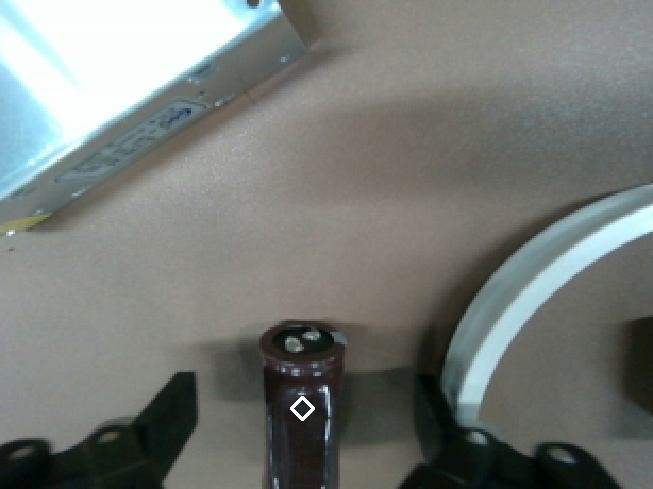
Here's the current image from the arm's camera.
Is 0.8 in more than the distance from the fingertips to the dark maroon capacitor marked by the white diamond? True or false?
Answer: false
